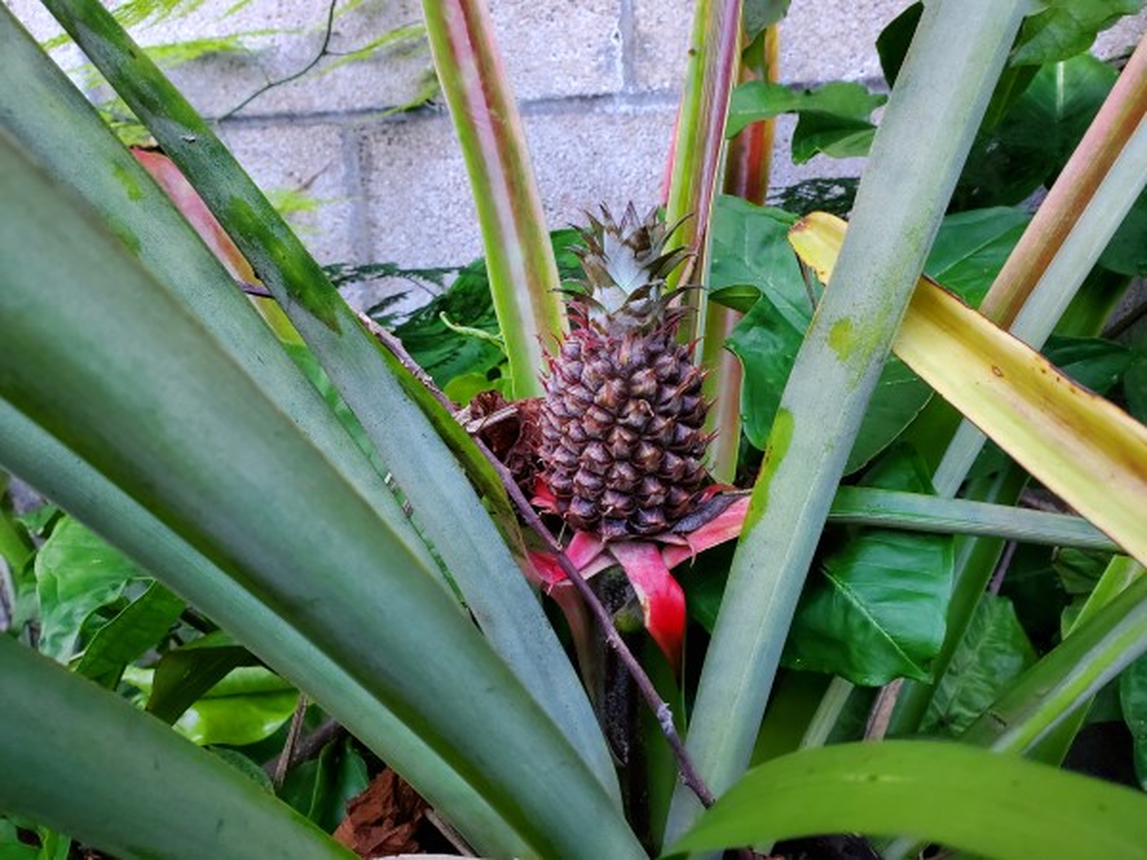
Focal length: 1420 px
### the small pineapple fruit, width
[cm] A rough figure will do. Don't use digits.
eight centimetres

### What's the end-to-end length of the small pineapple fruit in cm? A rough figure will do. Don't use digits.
seventeen centimetres

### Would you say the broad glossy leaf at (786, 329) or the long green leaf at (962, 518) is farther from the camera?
the broad glossy leaf

